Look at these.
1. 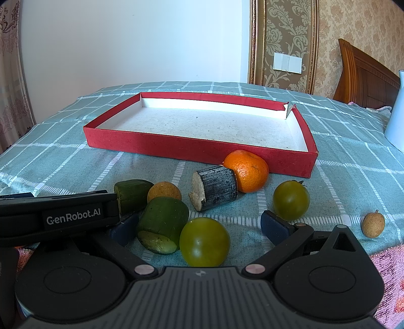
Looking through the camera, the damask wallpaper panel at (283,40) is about 67.7 cm away.
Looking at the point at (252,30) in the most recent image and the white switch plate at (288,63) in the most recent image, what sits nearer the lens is the point at (252,30) in the most recent image.
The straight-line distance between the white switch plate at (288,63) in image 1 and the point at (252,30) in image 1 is 24.6 cm.
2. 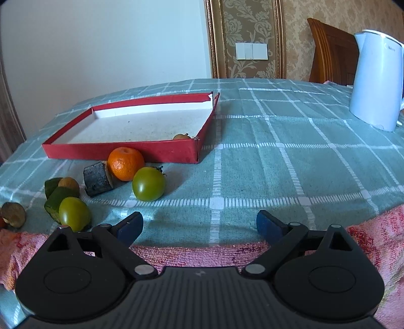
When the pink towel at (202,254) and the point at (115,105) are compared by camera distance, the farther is the point at (115,105).
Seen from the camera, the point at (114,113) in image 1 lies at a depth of 29.8 cm.
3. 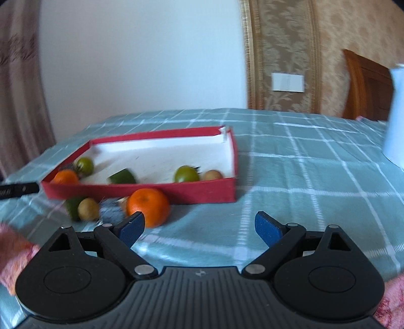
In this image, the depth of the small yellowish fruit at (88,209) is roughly 18.5 cm.
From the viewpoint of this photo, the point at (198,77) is 84.7 cm away.
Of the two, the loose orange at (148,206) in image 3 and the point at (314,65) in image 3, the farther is the point at (314,65) in image 3.
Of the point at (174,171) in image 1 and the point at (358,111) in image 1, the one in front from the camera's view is the point at (174,171) in image 1.
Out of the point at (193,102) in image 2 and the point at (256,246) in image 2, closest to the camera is the point at (256,246) in image 2.
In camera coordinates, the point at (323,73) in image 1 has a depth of 82.8 cm.
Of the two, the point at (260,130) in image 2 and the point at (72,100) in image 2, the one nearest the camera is the point at (260,130) in image 2.
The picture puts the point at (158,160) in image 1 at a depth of 22.4 cm.
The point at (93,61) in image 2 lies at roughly 71.6 cm from the camera.
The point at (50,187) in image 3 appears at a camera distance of 22.9 cm.
